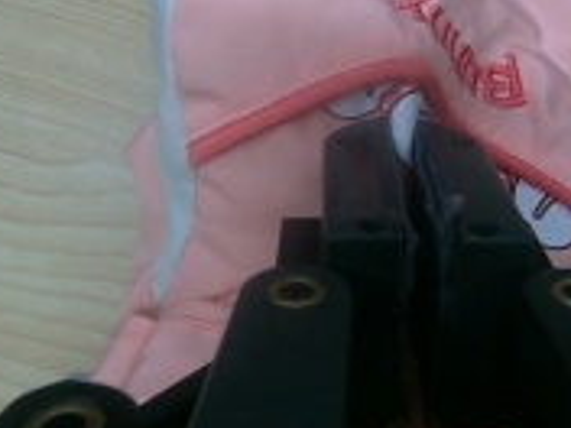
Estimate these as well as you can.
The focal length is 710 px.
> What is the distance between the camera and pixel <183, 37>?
4.6in
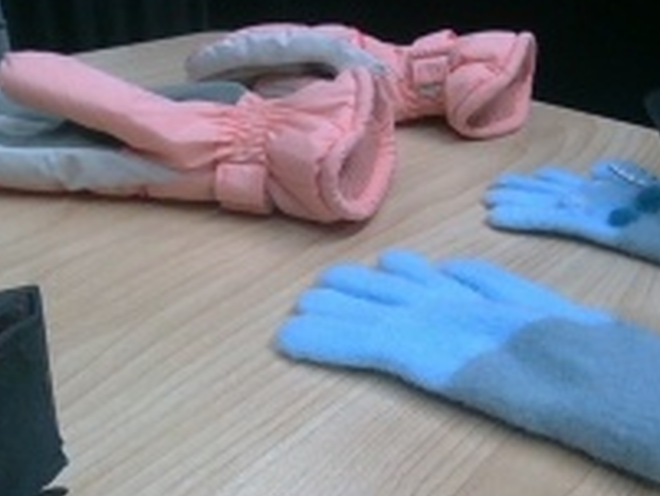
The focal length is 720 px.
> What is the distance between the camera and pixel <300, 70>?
16.6in
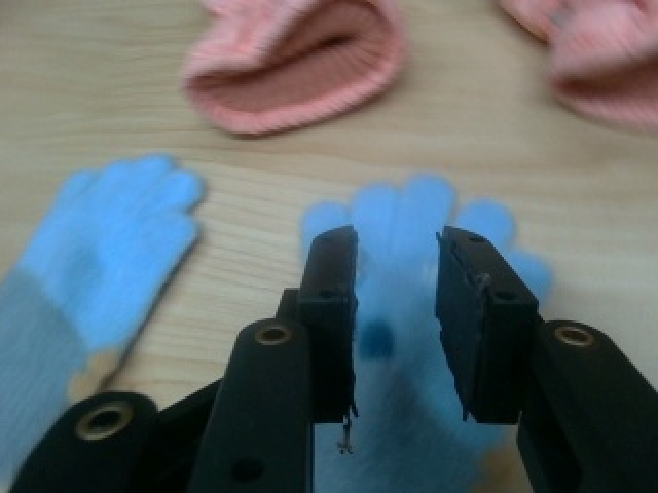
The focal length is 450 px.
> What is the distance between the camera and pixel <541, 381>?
2.4in
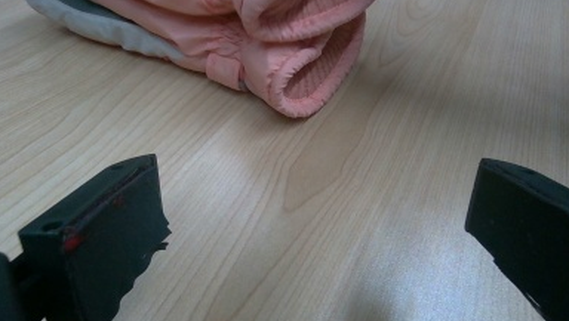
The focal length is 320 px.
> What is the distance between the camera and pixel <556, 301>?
2.6in
